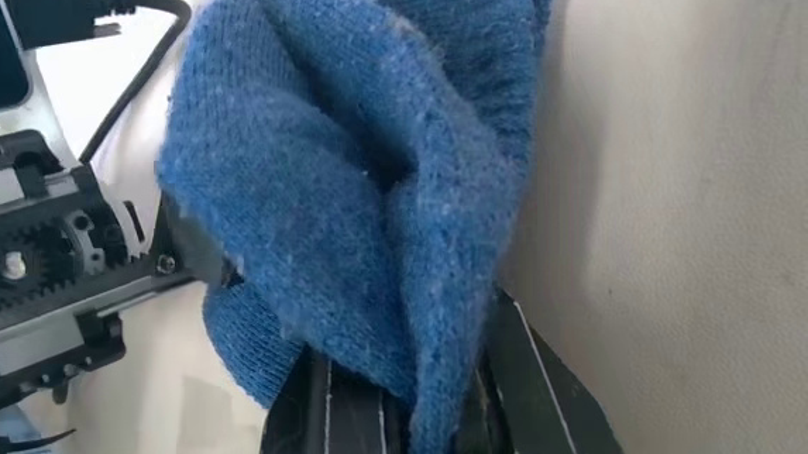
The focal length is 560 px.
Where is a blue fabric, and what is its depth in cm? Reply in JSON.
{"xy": [349, 140], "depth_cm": 7.9}
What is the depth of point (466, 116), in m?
0.07
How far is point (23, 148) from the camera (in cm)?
13.2
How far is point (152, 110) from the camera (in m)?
0.22
